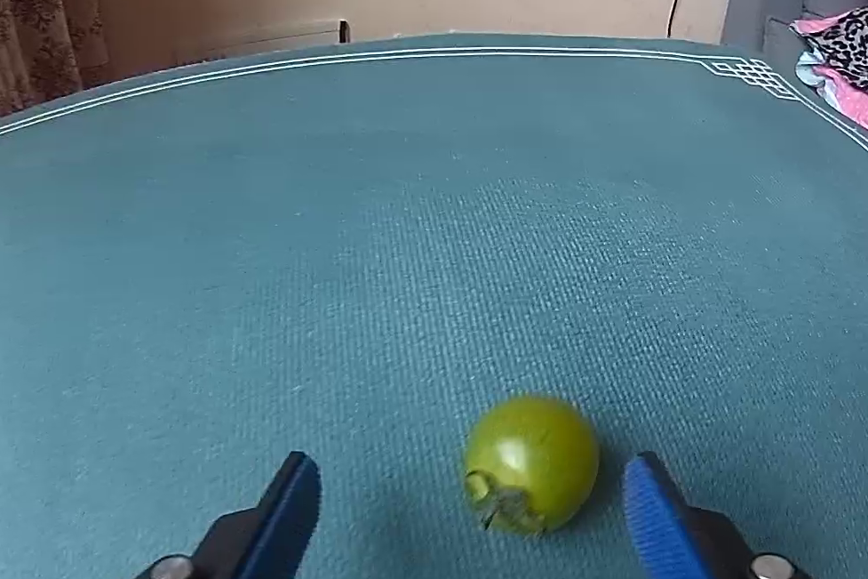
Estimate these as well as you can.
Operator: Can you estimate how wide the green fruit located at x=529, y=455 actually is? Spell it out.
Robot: three centimetres
